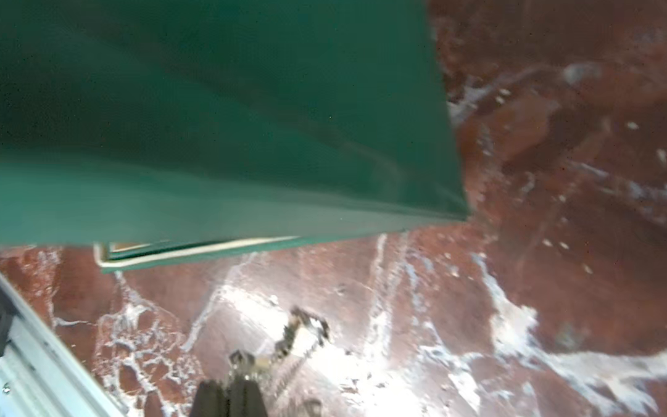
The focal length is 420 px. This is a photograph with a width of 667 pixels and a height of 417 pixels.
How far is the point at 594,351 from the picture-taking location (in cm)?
20.6

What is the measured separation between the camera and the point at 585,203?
206 millimetres

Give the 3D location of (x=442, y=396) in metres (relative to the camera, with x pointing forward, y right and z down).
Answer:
(0.226, 0.047, 0.081)

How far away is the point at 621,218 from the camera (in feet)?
0.663

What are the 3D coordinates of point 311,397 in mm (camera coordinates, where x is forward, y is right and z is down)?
(250, -16, 98)

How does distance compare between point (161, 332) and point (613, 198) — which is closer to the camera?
point (613, 198)

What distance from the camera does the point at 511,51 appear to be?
8.41 inches

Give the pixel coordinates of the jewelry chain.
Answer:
(298, 338)

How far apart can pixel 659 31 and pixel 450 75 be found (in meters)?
0.074

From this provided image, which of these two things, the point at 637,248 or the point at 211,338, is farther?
the point at 211,338

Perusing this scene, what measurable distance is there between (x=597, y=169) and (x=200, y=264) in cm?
21.6

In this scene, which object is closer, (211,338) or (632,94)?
(632,94)

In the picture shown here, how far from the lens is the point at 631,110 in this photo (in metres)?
0.200

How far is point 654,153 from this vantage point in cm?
19.8

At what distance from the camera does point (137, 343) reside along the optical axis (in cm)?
30.1

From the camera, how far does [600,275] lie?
20.4cm

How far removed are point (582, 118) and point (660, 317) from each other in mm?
75

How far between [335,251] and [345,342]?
1.77 inches
